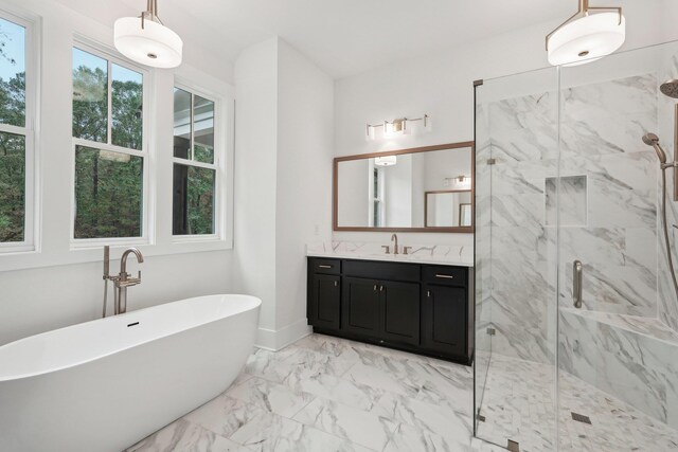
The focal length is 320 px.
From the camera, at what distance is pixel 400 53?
11.0 feet

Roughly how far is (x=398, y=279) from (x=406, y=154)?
1.38 meters

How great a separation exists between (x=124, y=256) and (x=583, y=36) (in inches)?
123

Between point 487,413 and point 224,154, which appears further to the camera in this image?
point 224,154

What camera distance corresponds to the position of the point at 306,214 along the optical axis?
3498 millimetres

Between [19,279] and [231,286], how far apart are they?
1.68 meters

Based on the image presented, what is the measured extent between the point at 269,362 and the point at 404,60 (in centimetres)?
334

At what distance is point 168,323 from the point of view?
2.47m

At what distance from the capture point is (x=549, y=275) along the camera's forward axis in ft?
6.12

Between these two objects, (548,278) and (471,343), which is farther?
(471,343)

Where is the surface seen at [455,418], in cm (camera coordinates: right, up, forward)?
(71, -119, 197)

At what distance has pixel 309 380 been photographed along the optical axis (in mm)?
2438

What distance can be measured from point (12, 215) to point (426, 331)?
311 cm

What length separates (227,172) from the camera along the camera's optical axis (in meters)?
3.31

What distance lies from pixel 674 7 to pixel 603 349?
8.30 ft

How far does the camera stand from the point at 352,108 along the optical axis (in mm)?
3818

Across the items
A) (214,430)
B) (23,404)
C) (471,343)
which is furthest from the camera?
(471,343)

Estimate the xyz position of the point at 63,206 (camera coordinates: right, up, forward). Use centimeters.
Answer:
(-181, 13, 211)

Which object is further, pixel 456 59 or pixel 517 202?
pixel 456 59

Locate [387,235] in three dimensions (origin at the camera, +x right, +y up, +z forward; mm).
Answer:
(539, -107, 3590)

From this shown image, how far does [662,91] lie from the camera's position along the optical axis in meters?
1.66

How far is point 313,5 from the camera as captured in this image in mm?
2633

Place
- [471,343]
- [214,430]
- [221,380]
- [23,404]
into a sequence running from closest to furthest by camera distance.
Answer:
[23,404] → [214,430] → [221,380] → [471,343]
